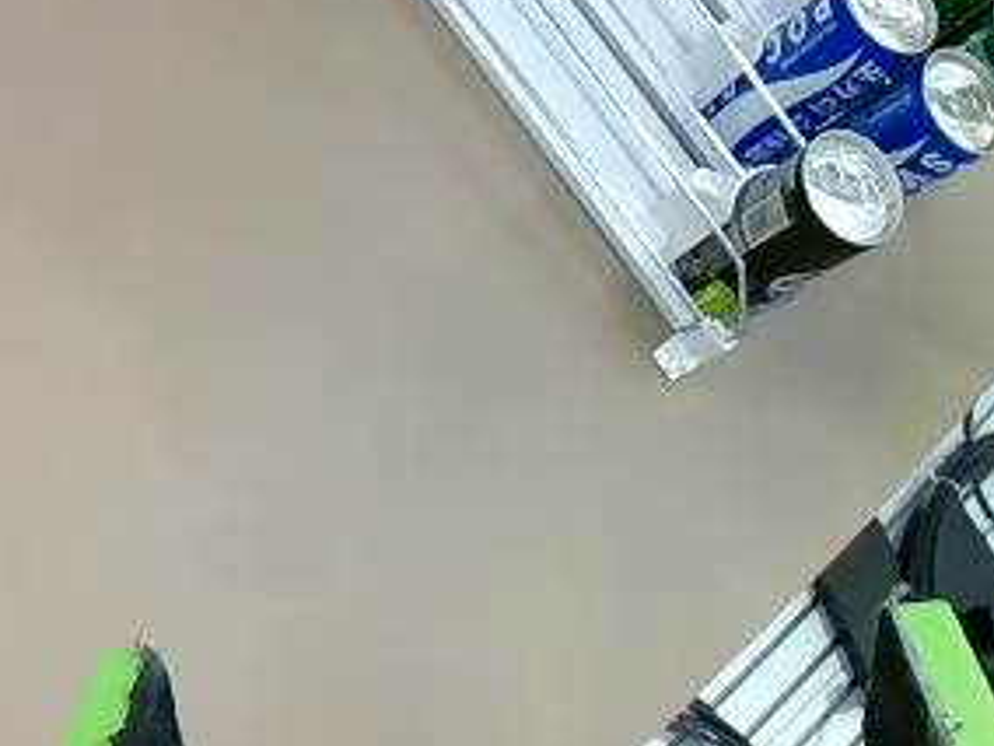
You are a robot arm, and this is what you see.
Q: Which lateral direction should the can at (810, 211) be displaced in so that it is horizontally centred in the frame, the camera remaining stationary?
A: left
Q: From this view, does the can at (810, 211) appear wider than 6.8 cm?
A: nope
